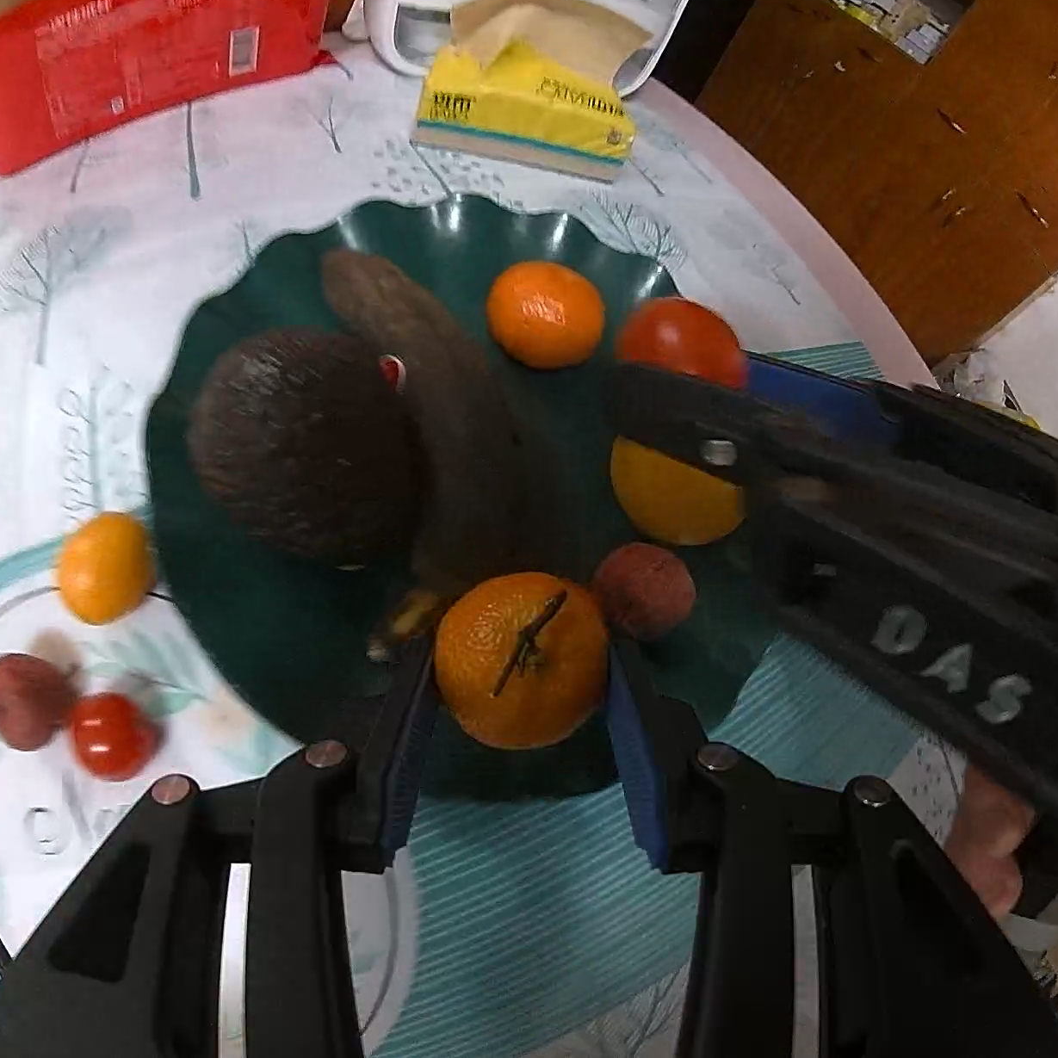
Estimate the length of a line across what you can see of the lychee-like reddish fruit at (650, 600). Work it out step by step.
True size: about 3.0 cm
Edge pixels: (622, 547), (667, 631)
Size in pixels = sqrt((667 - 622)^2 + (631 - 547)^2) = 95 px
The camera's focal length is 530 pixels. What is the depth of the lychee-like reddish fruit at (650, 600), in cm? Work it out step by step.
Distance = focal length * true size / size in pixels = 530 * 3.0 / 95 = 16.7 cm
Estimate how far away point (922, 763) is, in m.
0.198
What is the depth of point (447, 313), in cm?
16.8
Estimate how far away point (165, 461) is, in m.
0.135
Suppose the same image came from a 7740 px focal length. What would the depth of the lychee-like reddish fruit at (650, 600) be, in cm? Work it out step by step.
Distance = focal length * true size / size in pixels = 7740 * 3.0 / 95 = 244.4 cm
